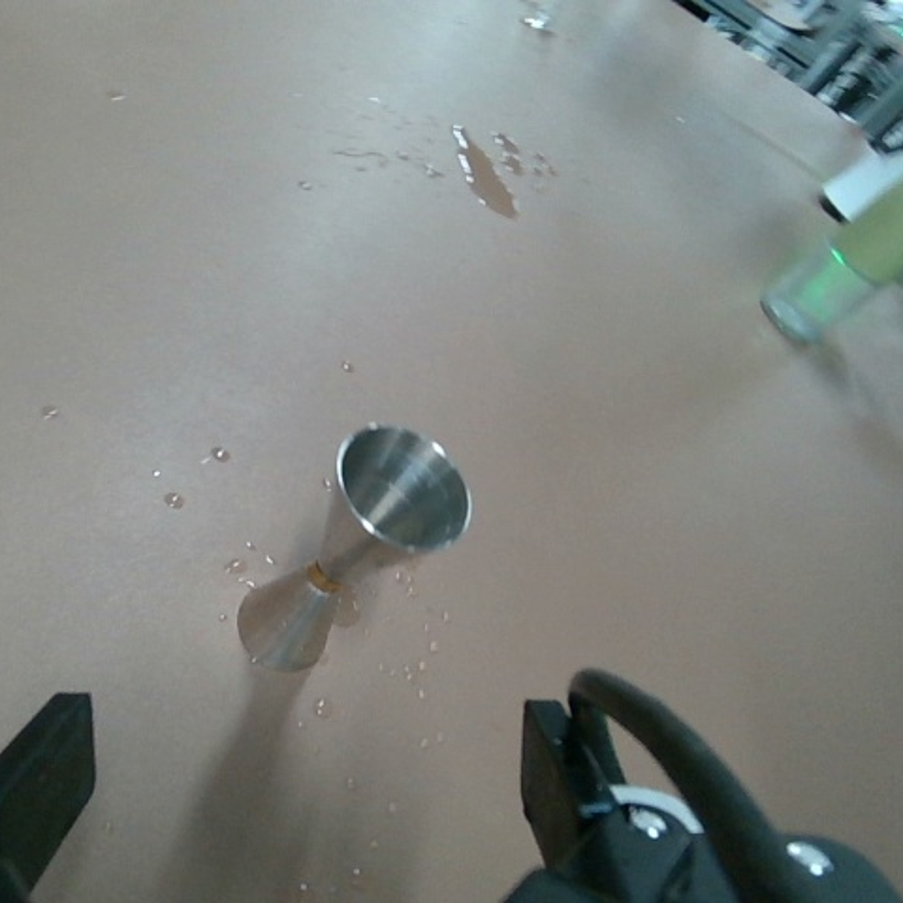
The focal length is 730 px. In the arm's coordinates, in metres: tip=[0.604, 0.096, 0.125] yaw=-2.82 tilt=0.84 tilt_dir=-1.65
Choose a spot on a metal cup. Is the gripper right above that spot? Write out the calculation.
Metal cup: pixel (399, 503)
Where the gripper would land: (181, 843)
Gap right in the picture ≈ 0.042 m
Gap up in the picture ≈ 0.094 m
Picture right, in the arm's axes = (cos(yaw), sin(yaw)) = (cos(-2.82), sin(-2.82)) = (-0.949, -0.316)
Picture up, in the arm's axes = (-sin(yaw), cos(yaw)) = (0.316, -0.949)
Move = gap right · picture right + gap up · picture up = 0.042 · (-0.949, -0.316) + 0.094 · (0.316, -0.949) = (-0.010, -0.102) m
Goal = tip + move = (0.604, 0.096) + (-0.010, -0.102) = (0.594, -0.006) m
Length of the move = √((-0.010)² + (-0.102)²) = 0.102 m
Lined up (within 0.02 m)? 0.102 ≥ 0.02, so no
